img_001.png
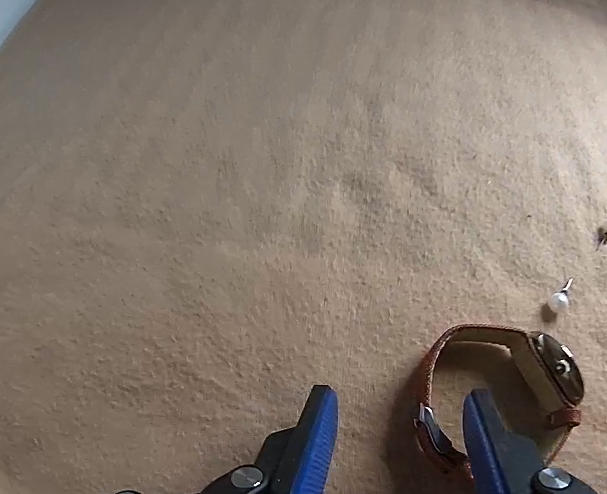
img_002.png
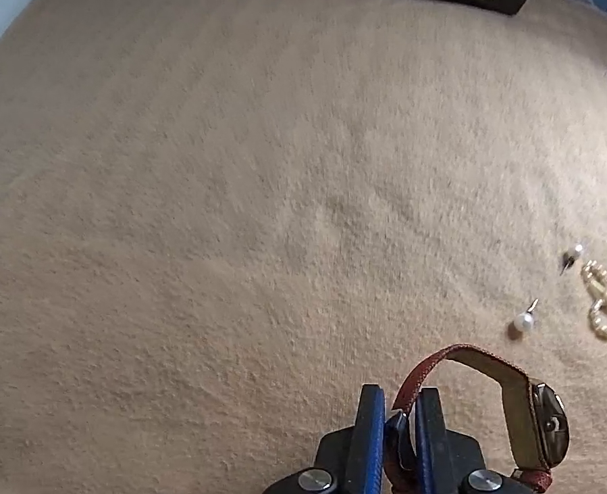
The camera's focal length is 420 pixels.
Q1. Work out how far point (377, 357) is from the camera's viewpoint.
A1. 15.5cm.

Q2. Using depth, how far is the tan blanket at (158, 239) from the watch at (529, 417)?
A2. 16.2cm.

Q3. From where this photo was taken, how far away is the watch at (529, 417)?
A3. 10.5cm.

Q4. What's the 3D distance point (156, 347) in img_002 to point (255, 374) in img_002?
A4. 4.2cm.

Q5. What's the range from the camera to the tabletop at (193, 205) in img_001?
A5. 17.4cm.

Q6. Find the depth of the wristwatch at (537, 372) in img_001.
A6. 11.9cm.

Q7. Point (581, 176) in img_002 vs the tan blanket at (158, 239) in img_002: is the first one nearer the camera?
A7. No.

